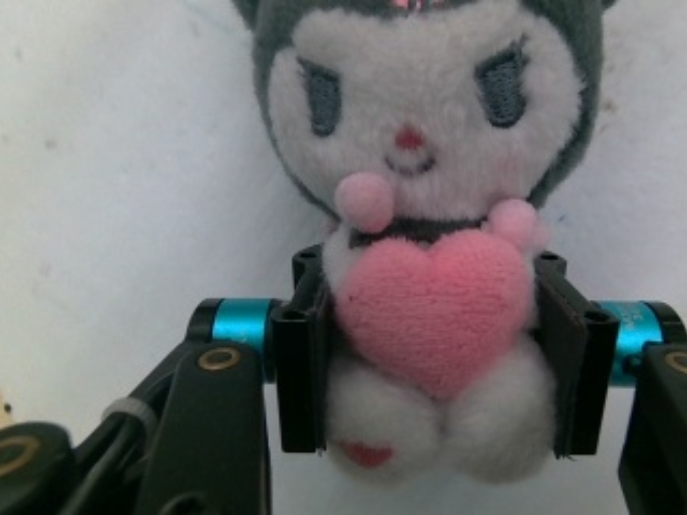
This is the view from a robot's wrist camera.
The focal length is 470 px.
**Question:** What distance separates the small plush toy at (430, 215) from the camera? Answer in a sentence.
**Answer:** It's roughly 7.8 centimetres from the lens.

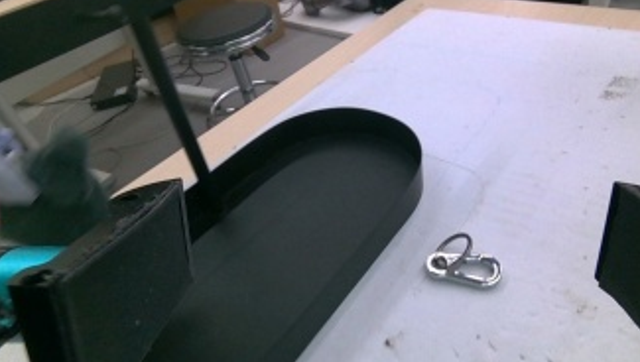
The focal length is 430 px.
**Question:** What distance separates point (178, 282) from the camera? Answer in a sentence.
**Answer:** It's roughly 8.7 centimetres from the lens.

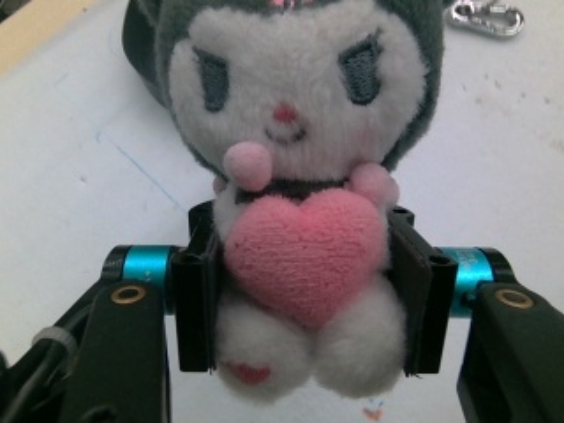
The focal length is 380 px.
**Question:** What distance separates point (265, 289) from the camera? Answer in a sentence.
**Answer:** It's roughly 7.4 centimetres from the lens.

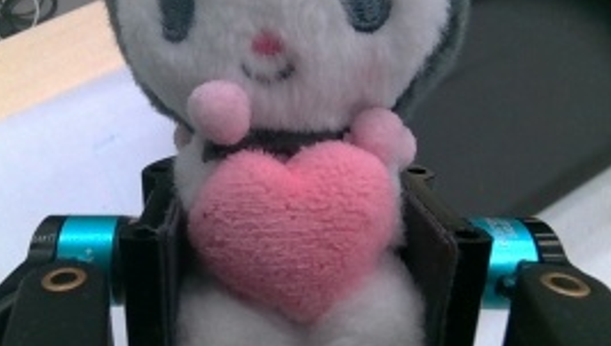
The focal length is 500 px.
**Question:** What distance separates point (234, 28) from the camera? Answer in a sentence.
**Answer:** It's roughly 7.5 centimetres from the lens.

